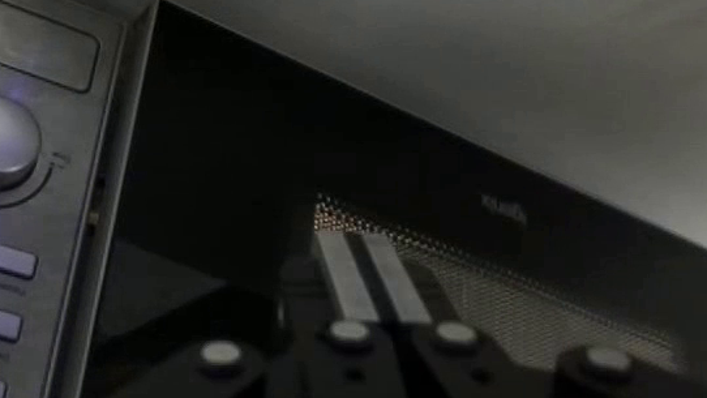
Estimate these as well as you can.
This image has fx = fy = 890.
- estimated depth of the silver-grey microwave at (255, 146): 13.3 inches
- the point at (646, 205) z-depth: 19.3 inches
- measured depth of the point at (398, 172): 14.8 inches
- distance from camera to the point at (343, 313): 5.4 inches
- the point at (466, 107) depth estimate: 16.5 inches
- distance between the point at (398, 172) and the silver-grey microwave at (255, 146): 2.6 inches
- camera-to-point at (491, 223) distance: 15.6 inches
